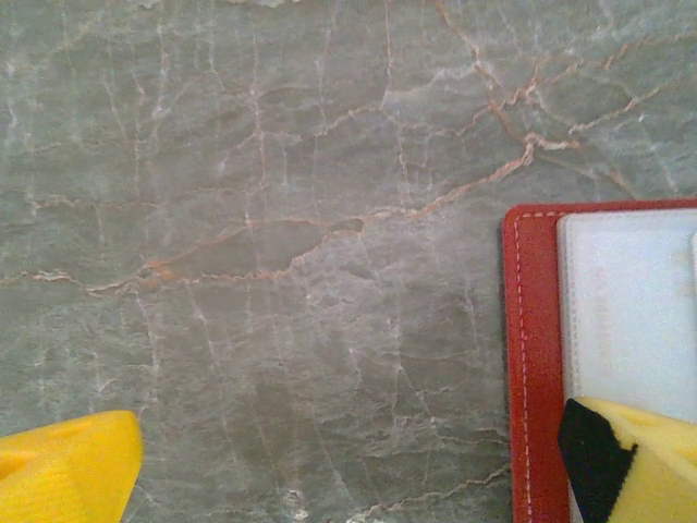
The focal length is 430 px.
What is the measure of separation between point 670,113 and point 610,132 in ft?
0.052

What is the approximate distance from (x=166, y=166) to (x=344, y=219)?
0.066m

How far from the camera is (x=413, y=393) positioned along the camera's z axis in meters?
0.122

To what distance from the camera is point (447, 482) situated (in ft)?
0.384

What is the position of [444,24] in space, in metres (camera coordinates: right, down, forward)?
(0.032, -0.075, 0.134)

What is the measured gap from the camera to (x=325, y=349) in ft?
0.421

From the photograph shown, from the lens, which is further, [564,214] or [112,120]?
[112,120]

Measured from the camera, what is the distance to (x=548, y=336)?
0.380ft

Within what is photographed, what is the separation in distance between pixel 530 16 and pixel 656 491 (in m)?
0.127

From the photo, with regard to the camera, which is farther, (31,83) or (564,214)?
(31,83)

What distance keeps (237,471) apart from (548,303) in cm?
10.3

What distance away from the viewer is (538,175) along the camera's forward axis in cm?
12.2

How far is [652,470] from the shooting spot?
6.6 centimetres

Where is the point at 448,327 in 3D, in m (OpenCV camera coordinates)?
(0.030, 0.018, 0.122)

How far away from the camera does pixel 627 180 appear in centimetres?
11.8

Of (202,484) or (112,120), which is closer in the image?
(202,484)

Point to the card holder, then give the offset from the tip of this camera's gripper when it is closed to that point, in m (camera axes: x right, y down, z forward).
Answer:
[534, 361], offset (0.051, -0.008, 0.022)

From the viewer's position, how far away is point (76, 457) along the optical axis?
0.074 metres
